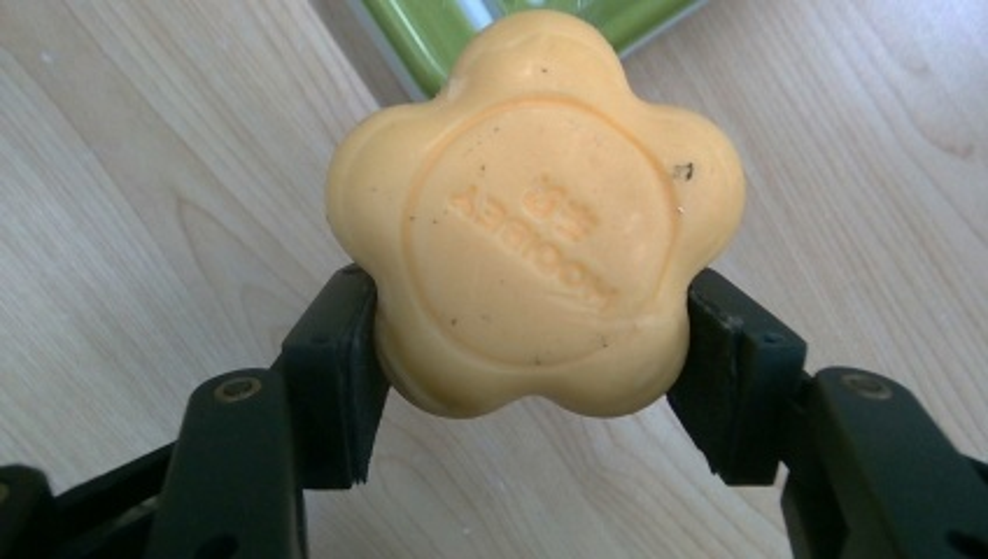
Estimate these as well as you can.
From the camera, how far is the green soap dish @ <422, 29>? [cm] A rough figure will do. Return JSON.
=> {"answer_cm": 11}
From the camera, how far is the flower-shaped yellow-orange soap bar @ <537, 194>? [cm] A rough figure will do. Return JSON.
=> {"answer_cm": 7}
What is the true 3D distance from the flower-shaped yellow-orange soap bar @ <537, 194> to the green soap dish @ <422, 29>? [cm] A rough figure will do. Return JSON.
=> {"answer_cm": 6}
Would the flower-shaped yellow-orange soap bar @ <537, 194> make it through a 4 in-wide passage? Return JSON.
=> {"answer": true}
